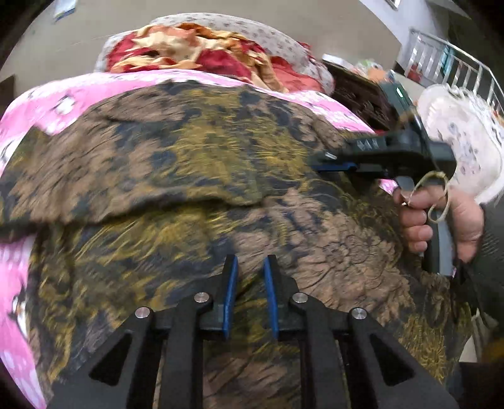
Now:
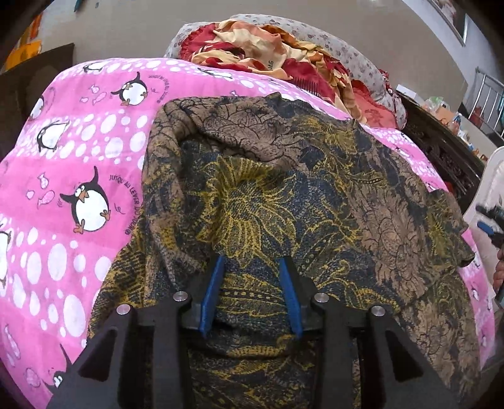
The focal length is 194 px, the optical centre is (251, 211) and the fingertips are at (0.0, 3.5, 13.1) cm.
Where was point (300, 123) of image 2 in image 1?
[185, 96]
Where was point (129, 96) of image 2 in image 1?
[62, 108]
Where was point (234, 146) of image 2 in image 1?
[129, 121]
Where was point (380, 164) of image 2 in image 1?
[268, 111]
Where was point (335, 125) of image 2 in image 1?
[220, 91]
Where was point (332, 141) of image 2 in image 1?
[213, 101]
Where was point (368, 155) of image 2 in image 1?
[252, 106]
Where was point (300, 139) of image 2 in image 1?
[182, 106]
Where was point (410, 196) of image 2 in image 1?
[307, 133]
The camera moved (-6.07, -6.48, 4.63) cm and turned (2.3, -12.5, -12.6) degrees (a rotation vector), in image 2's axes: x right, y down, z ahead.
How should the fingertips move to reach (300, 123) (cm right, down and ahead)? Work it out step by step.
Match in image 1: (185, 96)
Lens distortion: too large to triangulate
Depth ≈ 19.6 cm
Right of the camera ≈ 5.5 cm
Down from the camera ≈ -9.7 cm
From the fingertips = (right, down, depth) - fingertips = (5.5, -9.7, 19.6) - (0.0, 3.5, 13.1) = (5.5, -13.2, 6.5) cm
Would the fingertips close on that exact spot? no
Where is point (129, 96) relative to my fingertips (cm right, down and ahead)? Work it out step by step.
Match in image 1: (62, 108)
Lens distortion: too large to triangulate
Depth ≈ 15.4 cm
Right of the camera ≈ -13.4 cm
Down from the camera ≈ -12.7 cm
From the fingertips = (right, down, depth) - fingertips = (-13.4, -12.7, 15.4) - (0.0, 3.5, 13.1) = (-13.4, -16.2, 2.3) cm
Would the fingertips close on that exact spot? no
